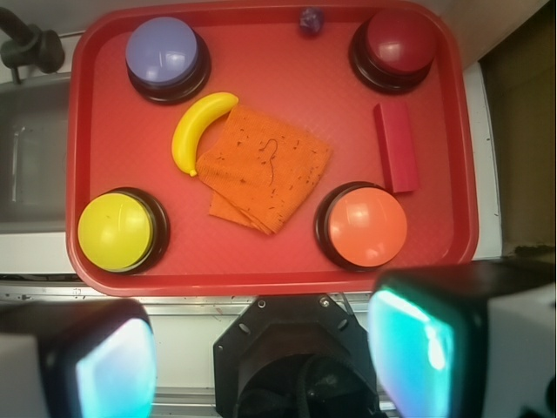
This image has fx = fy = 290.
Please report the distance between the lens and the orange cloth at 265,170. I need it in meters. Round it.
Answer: 0.27 m
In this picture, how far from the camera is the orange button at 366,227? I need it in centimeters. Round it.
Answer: 26 cm
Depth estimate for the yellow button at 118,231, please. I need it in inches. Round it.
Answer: 10 in
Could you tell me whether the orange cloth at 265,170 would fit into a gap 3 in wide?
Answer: no
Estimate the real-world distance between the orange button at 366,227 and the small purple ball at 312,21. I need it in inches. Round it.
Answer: 8 in
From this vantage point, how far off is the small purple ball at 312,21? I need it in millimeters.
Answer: 284 mm
